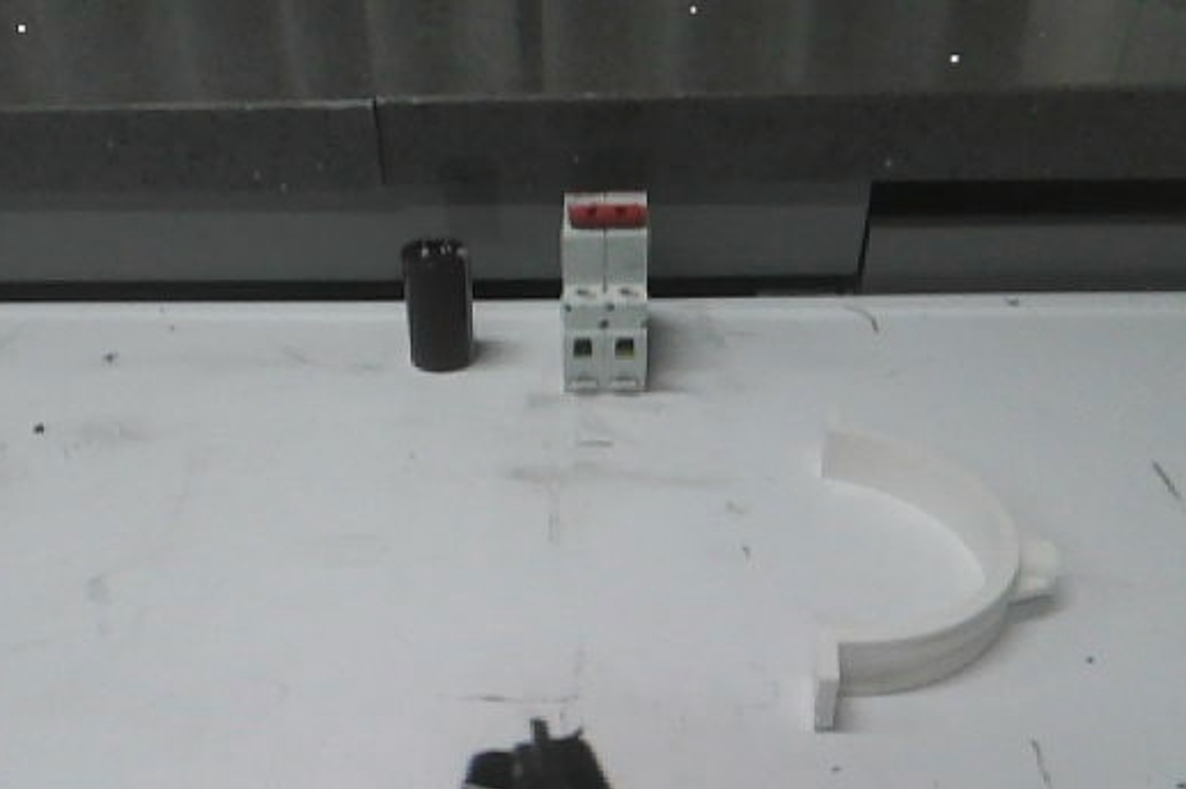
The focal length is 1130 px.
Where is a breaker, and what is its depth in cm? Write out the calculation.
Position in the image: (606, 228)
Edge pixels: (604, 193), (604, 388)
Apparent size = 388 - 193 = 195 px
Actual size: about 8.0 cm
Distance = focal length * actual size / apparent size = 1130 * 8.0 / 195 = 46.4 cm
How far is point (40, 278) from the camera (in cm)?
57.9
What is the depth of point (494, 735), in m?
0.326
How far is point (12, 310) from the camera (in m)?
0.570
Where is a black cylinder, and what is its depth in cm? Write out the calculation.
Position in the image: (434, 264)
Edge pixels: (433, 238), (444, 371)
Apparent size = sqrt((444 - 433)^2 + (371 - 238)^2) = 133 px
Actual size: about 5.7 cm
Distance = focal length * actual size / apparent size = 1130 * 5.7 / 133 = 48.4 cm
